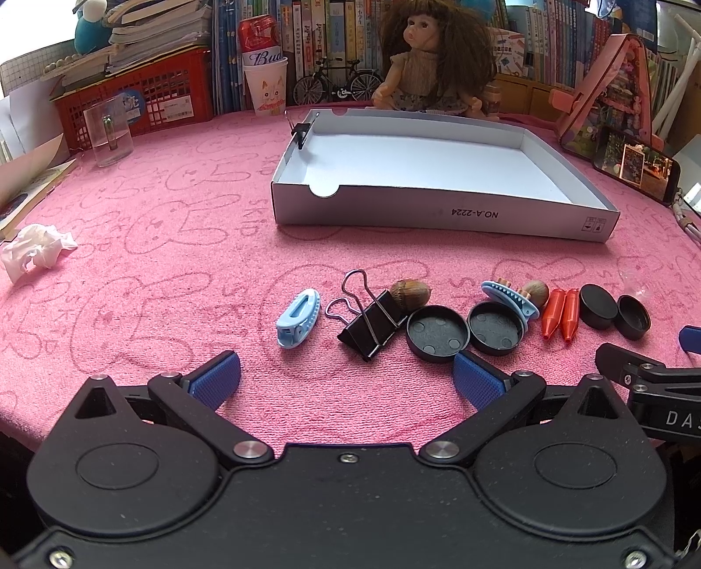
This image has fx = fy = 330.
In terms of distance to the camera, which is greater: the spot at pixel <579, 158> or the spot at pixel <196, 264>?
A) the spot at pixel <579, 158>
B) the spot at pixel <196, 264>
A) the spot at pixel <579, 158>
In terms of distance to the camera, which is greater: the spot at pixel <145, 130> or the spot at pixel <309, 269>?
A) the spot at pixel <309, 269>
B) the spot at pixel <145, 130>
B) the spot at pixel <145, 130>
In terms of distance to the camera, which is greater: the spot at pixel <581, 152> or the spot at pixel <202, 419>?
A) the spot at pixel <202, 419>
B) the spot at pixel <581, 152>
B) the spot at pixel <581, 152>
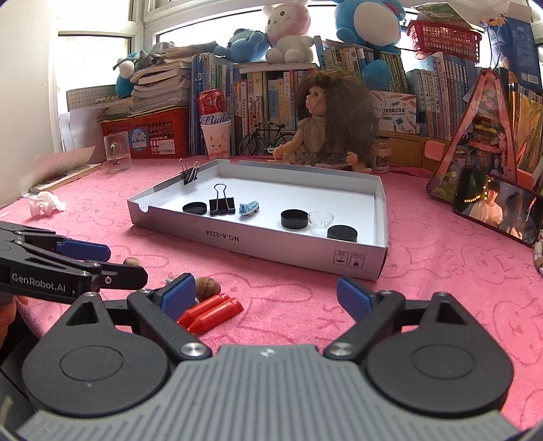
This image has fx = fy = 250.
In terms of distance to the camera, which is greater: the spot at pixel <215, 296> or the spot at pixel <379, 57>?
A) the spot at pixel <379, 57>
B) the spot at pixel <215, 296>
A) the spot at pixel <379, 57>
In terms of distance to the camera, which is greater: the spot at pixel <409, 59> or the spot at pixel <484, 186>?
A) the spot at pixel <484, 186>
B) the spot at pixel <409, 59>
B) the spot at pixel <409, 59>
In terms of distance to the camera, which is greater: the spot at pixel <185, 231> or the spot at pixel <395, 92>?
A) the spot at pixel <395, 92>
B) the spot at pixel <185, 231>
A) the spot at pixel <395, 92>
